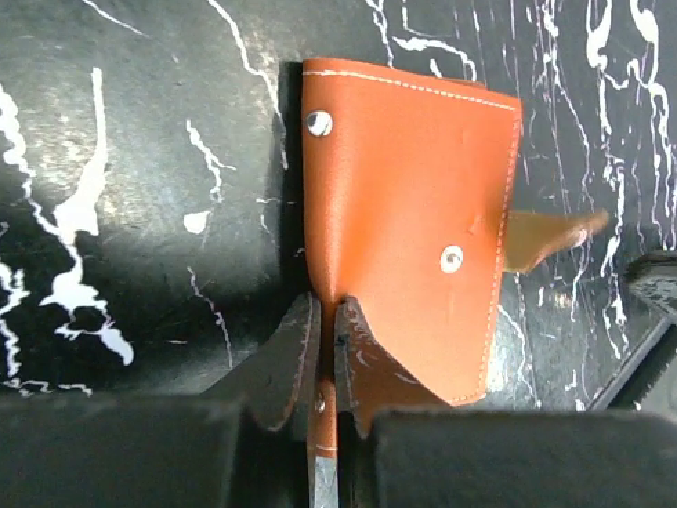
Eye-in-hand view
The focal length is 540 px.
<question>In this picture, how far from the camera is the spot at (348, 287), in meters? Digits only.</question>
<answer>0.145</answer>
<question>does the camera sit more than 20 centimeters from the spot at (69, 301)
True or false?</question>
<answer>false</answer>
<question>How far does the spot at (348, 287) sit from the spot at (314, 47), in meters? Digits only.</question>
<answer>0.063</answer>
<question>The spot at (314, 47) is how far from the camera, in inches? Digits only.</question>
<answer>5.4</answer>
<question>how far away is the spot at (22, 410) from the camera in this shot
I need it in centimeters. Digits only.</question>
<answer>3.4</answer>
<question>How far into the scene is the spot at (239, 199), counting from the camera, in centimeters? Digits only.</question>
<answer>13.3</answer>
